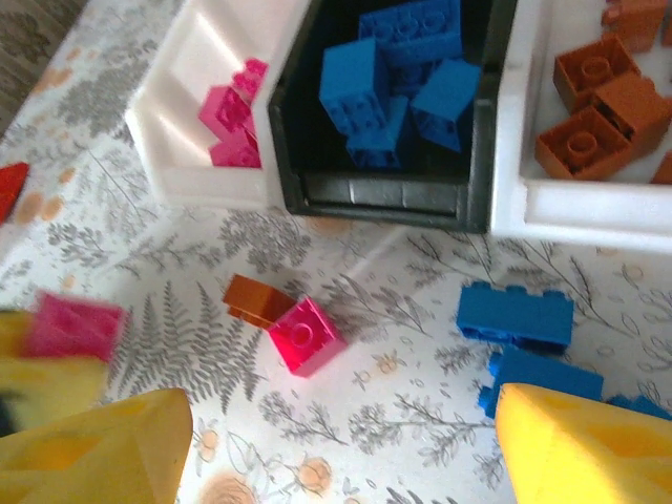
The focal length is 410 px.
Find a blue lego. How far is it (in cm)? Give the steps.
Pixel: (442, 105)
Endpoints: (438, 142), (450, 60)
Size in pixels = √((450 − 438)² + (142 − 60)²) = 83 px
Actual size ≈ 4.8 cm
Distance = focal length × actual size ÷ size in pixels = 410 × 4.8 ÷ 83 = 23.7 cm
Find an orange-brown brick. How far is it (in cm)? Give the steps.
Pixel: (257, 303)
Endpoints: (227, 290), (282, 314)
Size in pixels = √((282 − 227)² + (314 − 290)²) = 60 px
Actual size ≈ 3.6 cm
Distance = focal length × actual size ÷ size in pixels = 410 × 3.6 ÷ 60 = 24.6 cm
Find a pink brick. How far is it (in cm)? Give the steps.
Pixel: (307, 338)
Endpoints: (286, 313), (323, 363)
Size in pixels = √((323 − 286)² + (363 − 313)²) = 62 px
Actual size ≈ 3.5 cm
Distance = focal length × actual size ÷ size in pixels = 410 × 3.5 ÷ 62 = 23.1 cm
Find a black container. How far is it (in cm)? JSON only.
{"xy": [444, 191], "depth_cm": 20.5}
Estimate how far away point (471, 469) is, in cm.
19.2
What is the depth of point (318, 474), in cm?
21.7
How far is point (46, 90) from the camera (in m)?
0.524
